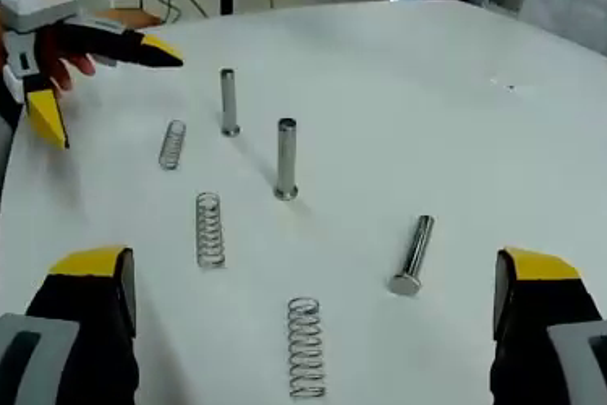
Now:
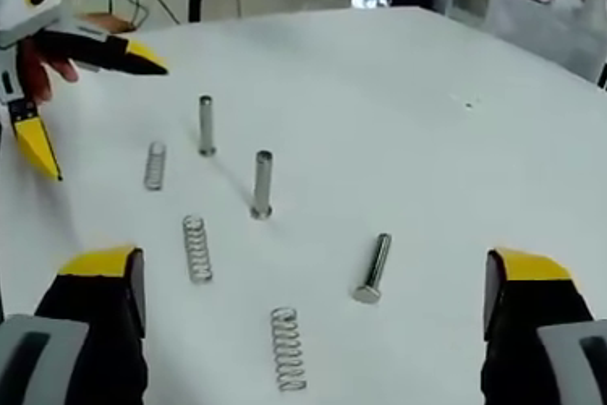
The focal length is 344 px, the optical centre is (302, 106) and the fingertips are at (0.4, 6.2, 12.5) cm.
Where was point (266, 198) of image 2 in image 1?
[290, 176]
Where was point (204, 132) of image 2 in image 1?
[227, 110]
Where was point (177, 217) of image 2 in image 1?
[191, 196]
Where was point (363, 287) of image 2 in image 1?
[400, 275]
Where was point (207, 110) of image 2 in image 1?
[230, 86]
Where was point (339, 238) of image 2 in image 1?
[372, 222]
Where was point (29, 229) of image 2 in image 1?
[39, 203]
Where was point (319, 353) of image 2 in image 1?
[344, 352]
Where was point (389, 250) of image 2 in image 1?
[431, 233]
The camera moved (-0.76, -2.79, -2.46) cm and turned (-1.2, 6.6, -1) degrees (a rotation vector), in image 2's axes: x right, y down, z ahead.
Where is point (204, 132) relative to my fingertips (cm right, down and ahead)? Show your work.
Same point in image 1: (227, 110)
Lens distortion: small
With the camera's turn undone = (227, 110) rotated by (1.2, -6.6, 1) degrees = (184, 101)
Parallax in y = 101 - 132 = -31 px
Pixels from centre = 101 - 106 = -5 px
Depth = (focal length * move down - pixels from centre * move ahead) / parallax = (344 * (-2.79) - (-5) * (-2.46)) / (-31) = (-959.76 - 12.3) / (-31) = -972.06 / (-31) = 31.4 cm
Right of the camera ≈ -9.2 cm
Down from the camera ≈ 2.4 cm
Offset = (right, down, depth) - fingertips = (-9.2, 2.4, 31.4) - (0.4, 6.2, 12.5) = (-9.6, -3.8, 18.9) cm
Between the fingers? no
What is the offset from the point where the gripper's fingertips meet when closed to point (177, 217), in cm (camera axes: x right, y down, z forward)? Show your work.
Same point in image 1: (191, 196)
Lens distortion: too large to triangulate
Estimated depth ≈ 24.3 cm
Right of the camera ≈ -9.6 cm
Down from the camera ≈ 8.6 cm
Offset = (right, down, depth) - fingertips = (-9.6, 8.6, 24.3) - (0.4, 6.2, 12.5) = (-10.0, 2.4, 11.8) cm
Between the fingers? no
